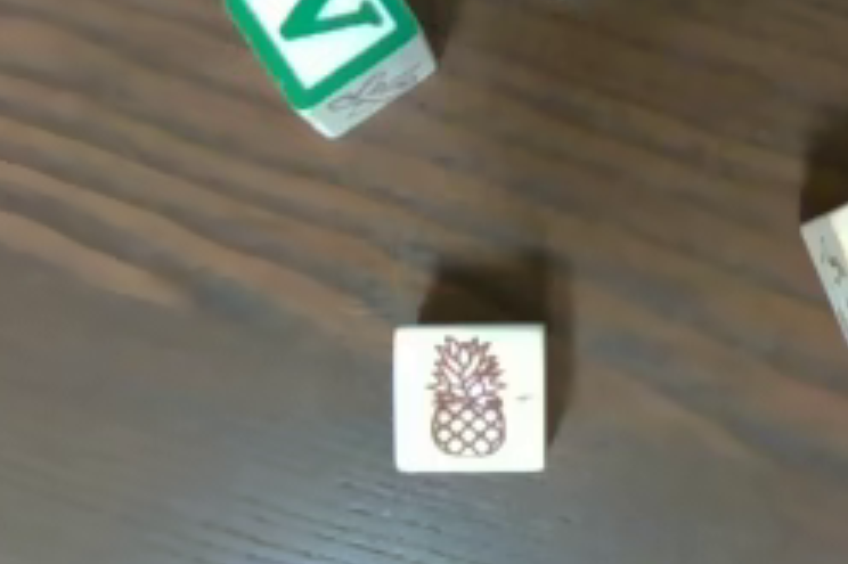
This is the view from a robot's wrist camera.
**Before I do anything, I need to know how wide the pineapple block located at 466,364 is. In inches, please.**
1.2

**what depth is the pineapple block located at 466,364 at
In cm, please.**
22.3

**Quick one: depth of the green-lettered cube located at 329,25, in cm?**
22.0

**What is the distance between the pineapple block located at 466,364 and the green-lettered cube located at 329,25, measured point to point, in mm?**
72

